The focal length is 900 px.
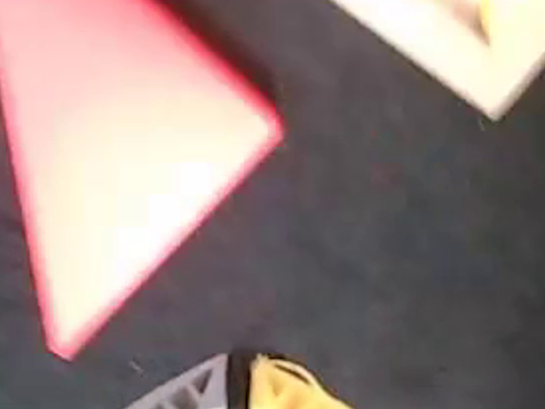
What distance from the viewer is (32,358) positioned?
0.196m

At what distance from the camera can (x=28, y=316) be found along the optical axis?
0.192m

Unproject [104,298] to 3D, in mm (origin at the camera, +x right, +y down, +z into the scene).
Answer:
(-34, 19, 181)

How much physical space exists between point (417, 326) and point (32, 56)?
0.100m

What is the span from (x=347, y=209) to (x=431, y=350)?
1.66 inches

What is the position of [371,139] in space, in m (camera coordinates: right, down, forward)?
(0.020, -0.013, 0.179)

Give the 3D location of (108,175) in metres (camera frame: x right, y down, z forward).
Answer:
(-0.031, -0.005, 0.169)

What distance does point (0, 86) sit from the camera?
6.60 inches

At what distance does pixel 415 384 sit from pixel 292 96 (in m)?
0.077

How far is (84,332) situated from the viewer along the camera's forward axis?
18.4cm

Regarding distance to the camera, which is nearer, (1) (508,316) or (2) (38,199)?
(2) (38,199)

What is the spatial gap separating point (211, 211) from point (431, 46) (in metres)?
0.055

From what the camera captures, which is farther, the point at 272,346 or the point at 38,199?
the point at 272,346

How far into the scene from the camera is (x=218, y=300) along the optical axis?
0.194 metres

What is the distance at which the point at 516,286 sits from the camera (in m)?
0.198

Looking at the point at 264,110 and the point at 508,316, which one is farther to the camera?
the point at 508,316

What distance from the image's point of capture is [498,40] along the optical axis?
16.5 centimetres

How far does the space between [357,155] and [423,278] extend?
0.034 m

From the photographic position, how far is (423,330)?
0.201m

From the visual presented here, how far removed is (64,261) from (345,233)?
58 mm

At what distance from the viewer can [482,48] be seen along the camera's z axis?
0.165 metres
